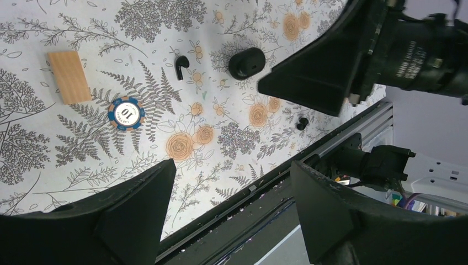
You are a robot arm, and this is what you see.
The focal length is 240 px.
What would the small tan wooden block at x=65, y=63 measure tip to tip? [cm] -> Approximately 4.9 cm.
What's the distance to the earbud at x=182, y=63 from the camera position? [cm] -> The earbud at x=182, y=63 sits about 30.6 cm away.
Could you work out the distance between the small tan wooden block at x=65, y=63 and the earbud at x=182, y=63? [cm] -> About 12.6 cm.
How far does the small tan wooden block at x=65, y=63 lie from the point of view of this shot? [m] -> Around 0.229 m.
